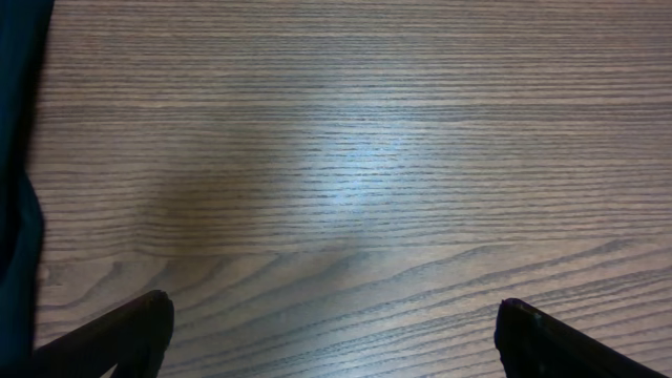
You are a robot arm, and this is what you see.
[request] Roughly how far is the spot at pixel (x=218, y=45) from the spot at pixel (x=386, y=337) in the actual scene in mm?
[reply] 209 mm
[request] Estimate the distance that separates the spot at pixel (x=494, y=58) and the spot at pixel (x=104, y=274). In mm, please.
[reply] 277 mm
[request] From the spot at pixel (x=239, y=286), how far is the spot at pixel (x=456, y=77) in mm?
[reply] 190 mm
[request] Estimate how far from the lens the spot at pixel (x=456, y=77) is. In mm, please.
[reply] 220 mm
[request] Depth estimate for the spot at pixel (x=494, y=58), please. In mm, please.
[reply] 223 mm
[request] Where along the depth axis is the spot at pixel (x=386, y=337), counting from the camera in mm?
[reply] 218 mm
